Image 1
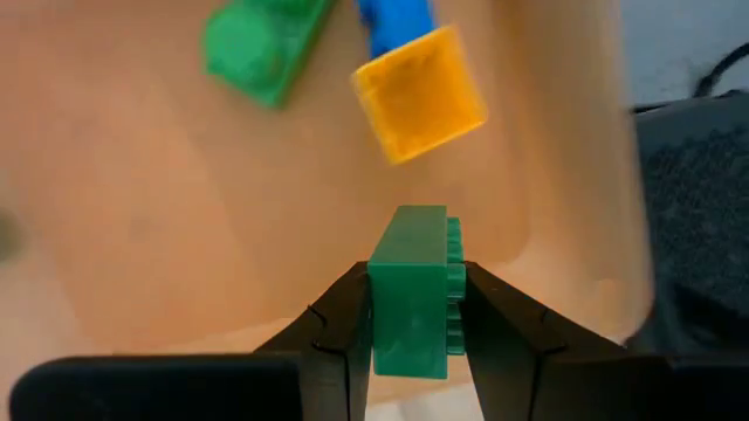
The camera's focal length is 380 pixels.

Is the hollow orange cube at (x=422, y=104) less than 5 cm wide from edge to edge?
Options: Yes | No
Yes
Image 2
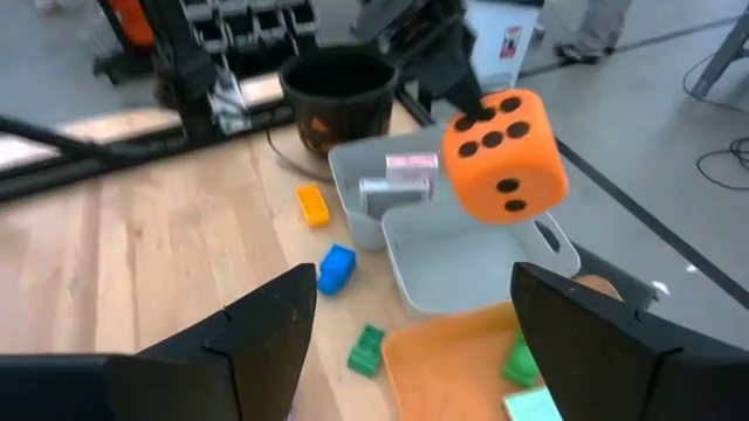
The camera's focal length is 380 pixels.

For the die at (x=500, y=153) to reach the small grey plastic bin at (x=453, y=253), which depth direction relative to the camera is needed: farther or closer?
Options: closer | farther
farther
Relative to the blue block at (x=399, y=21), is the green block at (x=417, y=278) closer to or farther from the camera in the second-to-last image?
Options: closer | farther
closer
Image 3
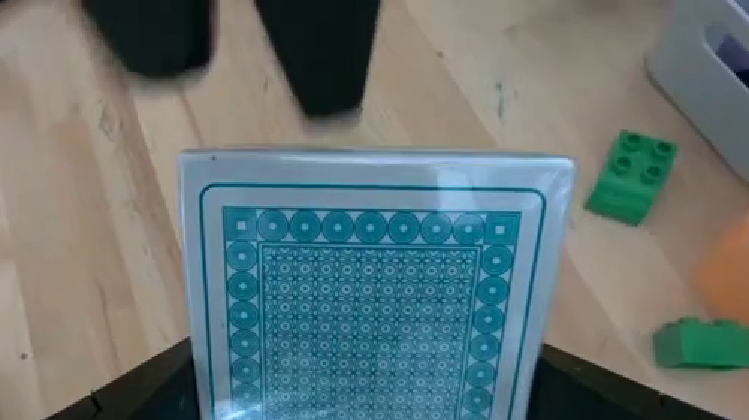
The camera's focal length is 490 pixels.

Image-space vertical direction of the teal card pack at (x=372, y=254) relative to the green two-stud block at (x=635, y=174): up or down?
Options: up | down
down
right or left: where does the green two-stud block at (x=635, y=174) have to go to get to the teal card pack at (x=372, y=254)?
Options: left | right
left
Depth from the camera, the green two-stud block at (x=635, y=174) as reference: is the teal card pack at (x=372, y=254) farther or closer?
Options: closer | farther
closer
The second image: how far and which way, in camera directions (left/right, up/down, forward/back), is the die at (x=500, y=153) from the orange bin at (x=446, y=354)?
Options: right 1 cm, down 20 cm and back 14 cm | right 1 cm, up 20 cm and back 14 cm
right 1 cm, up 20 cm and back 14 cm
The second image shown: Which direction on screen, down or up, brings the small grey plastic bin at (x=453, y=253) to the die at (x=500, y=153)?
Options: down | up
up
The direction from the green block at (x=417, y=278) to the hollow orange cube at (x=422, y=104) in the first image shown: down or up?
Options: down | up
up
